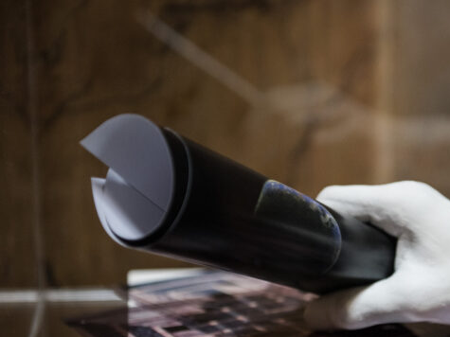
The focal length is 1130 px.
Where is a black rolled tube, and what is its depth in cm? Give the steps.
Pixel: (226, 214)
Edges: (81, 143), (388, 274)
Span in pixels = √((388 - 81)² + (274 - 143)²) = 334 px
Actual span ≈ 17.6 cm
Distance from the camera = focal length × actual span / span in pixels = 1130 × 17.6 / 334 = 59.5 cm
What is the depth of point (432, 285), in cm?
67.9
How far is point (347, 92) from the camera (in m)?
0.890
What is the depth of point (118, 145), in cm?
58.4
